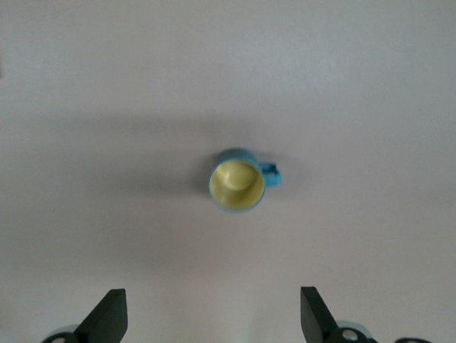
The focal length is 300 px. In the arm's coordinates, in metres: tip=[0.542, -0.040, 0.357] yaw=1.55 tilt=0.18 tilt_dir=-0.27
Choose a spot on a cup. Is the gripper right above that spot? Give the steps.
Cup: pixel (239, 183)
Where the gripper would land: (233, 163)
Offset right in the image: about 0.009 m
Offset up in the image: about -0.043 m
Image right, in the arm's axes = (cos(yaw), sin(yaw)) = (cos(1.55), sin(1.55)) = (0.021, 1.000)
Image up, in the arm's axes = (-sin(yaw), cos(yaw)) = (-1.000, 0.021)
Move = offset right * image right + offset up * image up = 0.009 * (0.021, 1.000) + (-0.043) * (-1.000, 0.021) = (0.043, 0.008) m
New position = tip + move = (0.542, -0.040) + (0.043, 0.008) = (0.585, -0.032) m
Length of the move = sqrt(0.043^2 + 0.008^2) = 0.044 m
Lined up (within 0.02 m)? 0.044 >= 0.02, so no
